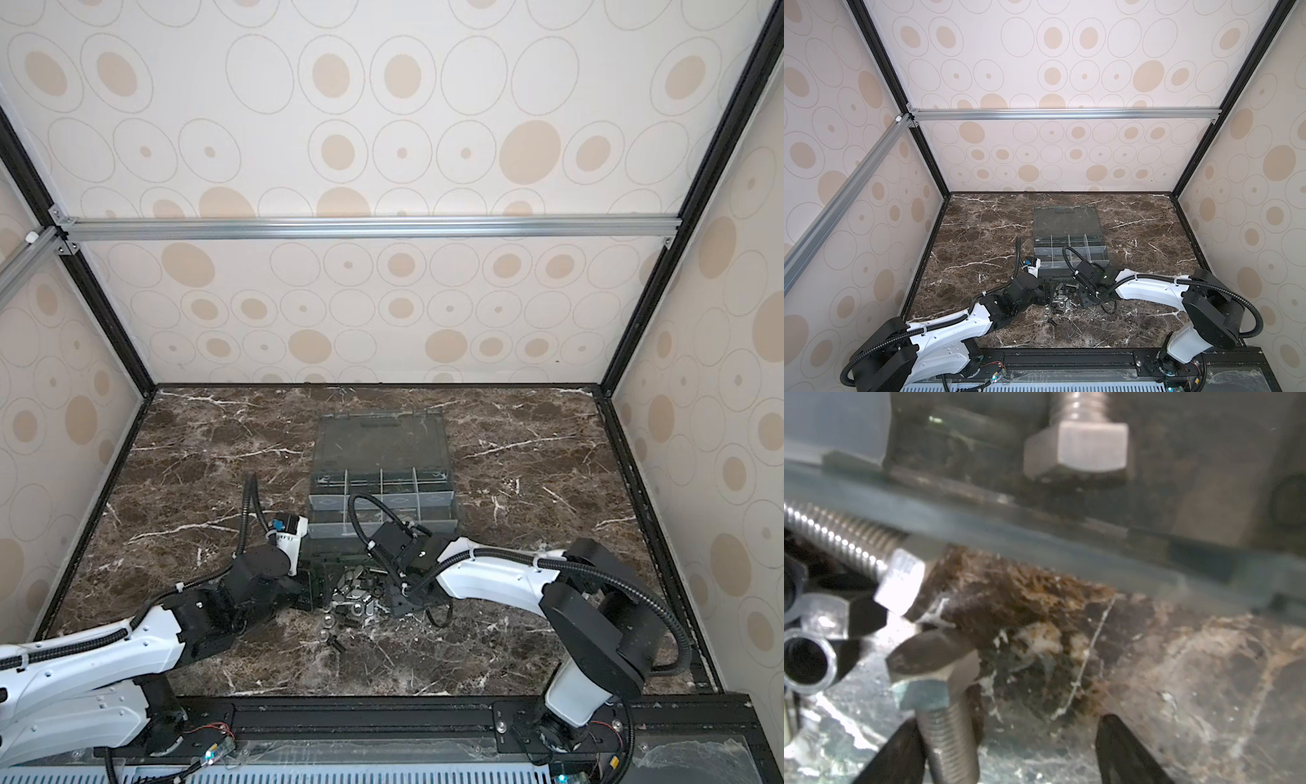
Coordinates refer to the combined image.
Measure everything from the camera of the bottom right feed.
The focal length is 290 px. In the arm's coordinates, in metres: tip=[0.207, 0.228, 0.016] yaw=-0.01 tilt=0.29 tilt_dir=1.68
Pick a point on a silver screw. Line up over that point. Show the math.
Silver screw: at (949, 740)
Going straight down, the gripper lands at: (1009, 717)
Gap right in the image ≈ -0.017 m
Gap up in the image ≈ 0.005 m, ignoring height (the point only appears below the landing spot because of the viewpoint)
Image right, in the arm's axes = (cos(yaw), sin(yaw)) = (cos(-0.01), sin(-0.01)) = (1.000, -0.010)
Image up, in the arm's axes = (-sin(yaw), cos(yaw)) = (0.010, 1.000)
Move = gap right × image right + gap up × image up = -0.017 × (1.000, -0.010) + 0.005 × (0.010, 1.000) = (-0.017, 0.005) m
New position = tip + move = (0.207, 0.228) + (-0.017, 0.005) = (0.190, 0.233) m
Length of the move = √((-0.017)² + 0.005²) = 0.018 m
Lined up to begin with (within 0.02 m)? 0.018 < 0.02, so yes
